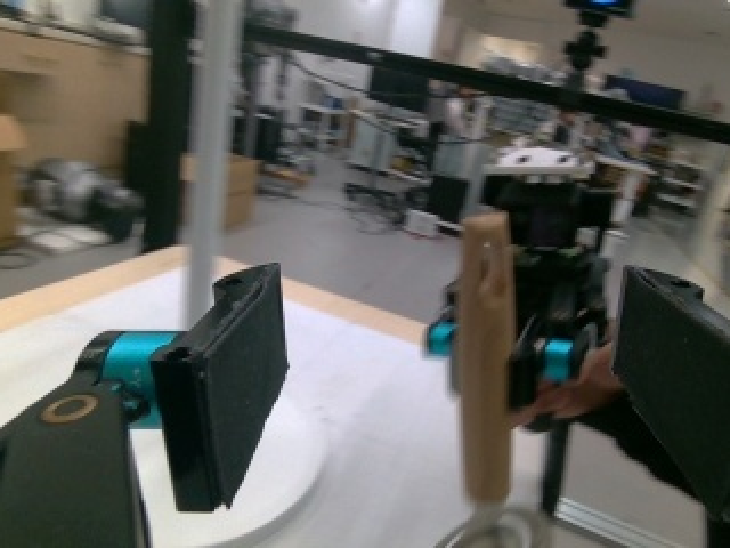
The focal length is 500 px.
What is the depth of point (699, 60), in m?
4.45
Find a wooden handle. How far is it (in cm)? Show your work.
Location: (487, 288)
Endpoints: (455, 356), (507, 357)
Span in pixels = √((507 − 455)² + (357 − 356)²) = 52 px
Actual span ≈ 2.0 cm
Distance = focal length × actual span / span in pixels = 500 × 2.0 / 52 = 19.2 cm
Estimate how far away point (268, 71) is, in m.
3.58
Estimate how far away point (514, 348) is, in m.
0.19
